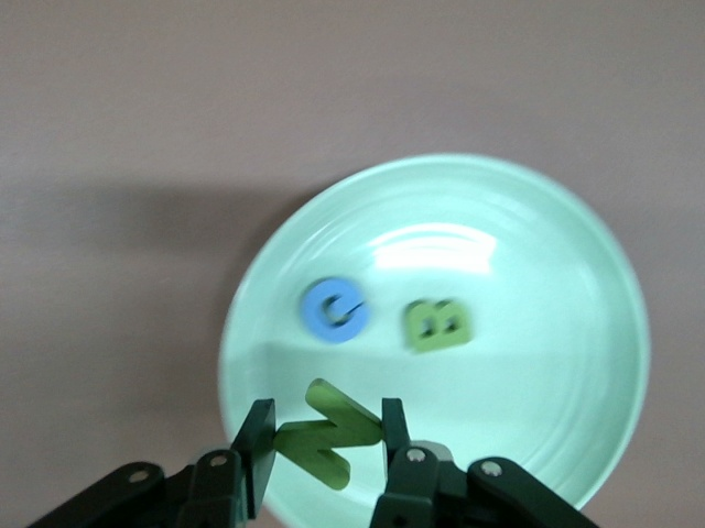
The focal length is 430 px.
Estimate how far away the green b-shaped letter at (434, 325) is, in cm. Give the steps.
Actual size ≈ 3.2 cm
Edge pixels: (403, 328), (469, 322)
Size in the image = √((469 − 403)² + (328 − 322)²) = 66 px
Depth = focal length × actual size / size in the image = 430 × 3.2 / 66 = 20.8 cm
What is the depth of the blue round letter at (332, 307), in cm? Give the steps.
Actual size ≈ 3.1 cm
Edge pixels: (323, 278), (343, 341)
Size in the image = √((343 − 323)² + (341 − 278)²) = 66 px
Depth = focal length × actual size / size in the image = 430 × 3.1 / 66 = 20.2 cm
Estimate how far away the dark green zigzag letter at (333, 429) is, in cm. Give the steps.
Actual size ≈ 3.0 cm
Edge pixels: (305, 470), (355, 400)
Size in the image = √((355 − 305)² + (470 − 400)²) = 86 px
Depth = focal length × actual size / size in the image = 430 × 3.0 / 86 = 15.0 cm
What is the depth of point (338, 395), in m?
0.142
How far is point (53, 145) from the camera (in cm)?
19.1
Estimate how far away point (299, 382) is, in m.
0.204
